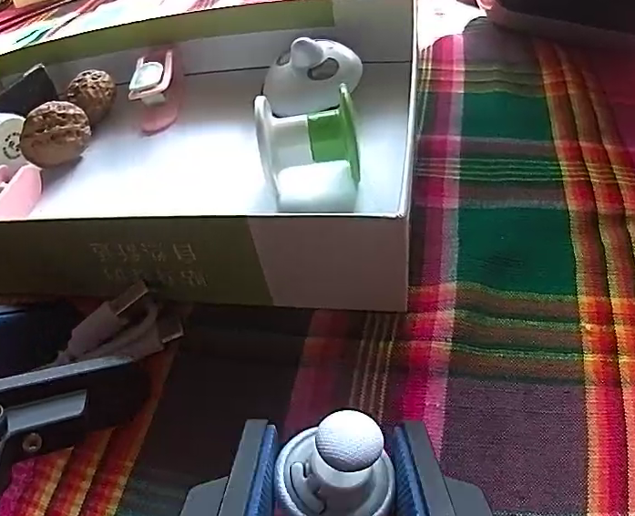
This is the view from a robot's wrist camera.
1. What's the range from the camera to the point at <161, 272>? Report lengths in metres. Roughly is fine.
I'd estimate 0.15 metres.
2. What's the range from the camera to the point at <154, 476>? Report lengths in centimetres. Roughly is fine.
It's 13 centimetres away.
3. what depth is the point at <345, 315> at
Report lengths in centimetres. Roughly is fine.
That's 15 centimetres.
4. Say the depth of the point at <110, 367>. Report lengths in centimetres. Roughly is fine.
I'd estimate 13 centimetres.
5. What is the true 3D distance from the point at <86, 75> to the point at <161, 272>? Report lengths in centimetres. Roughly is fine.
Around 14 centimetres.
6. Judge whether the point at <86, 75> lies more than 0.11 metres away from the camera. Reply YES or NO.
YES.
